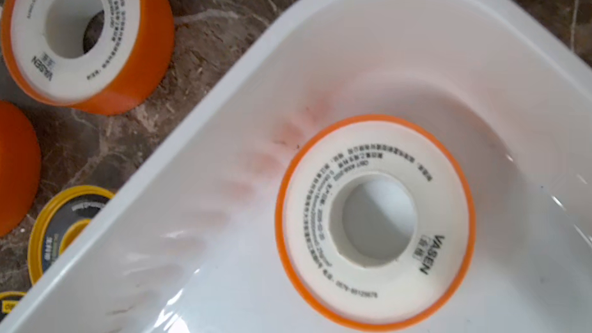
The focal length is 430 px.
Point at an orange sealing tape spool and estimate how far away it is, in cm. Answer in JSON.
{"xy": [111, 65], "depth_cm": 18.4}
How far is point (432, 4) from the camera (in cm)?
12.3
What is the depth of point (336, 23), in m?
0.132
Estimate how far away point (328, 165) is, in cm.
16.2
